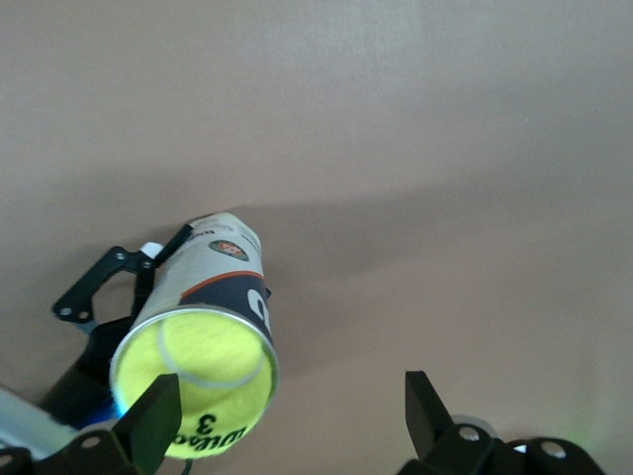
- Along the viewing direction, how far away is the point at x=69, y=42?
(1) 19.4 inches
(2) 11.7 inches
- (2) 11.7 inches
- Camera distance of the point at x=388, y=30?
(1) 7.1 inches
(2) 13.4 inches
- (2) 13.4 inches
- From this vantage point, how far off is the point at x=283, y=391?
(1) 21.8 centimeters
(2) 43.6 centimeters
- (2) 43.6 centimeters
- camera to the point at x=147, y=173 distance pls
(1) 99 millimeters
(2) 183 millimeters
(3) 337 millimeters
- (3) 337 millimeters
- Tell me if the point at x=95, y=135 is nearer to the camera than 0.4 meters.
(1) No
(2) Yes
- (2) Yes
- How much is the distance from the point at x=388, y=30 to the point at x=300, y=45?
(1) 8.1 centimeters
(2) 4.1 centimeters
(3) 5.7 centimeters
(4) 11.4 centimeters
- (1) 8.1 centimeters
